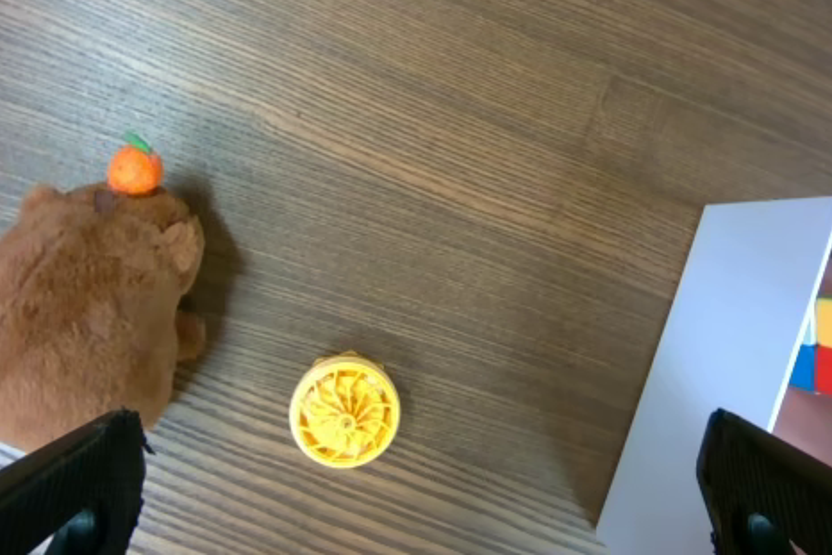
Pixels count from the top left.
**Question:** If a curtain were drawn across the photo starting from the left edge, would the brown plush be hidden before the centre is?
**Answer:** Yes

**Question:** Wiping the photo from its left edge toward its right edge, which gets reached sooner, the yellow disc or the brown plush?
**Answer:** The brown plush

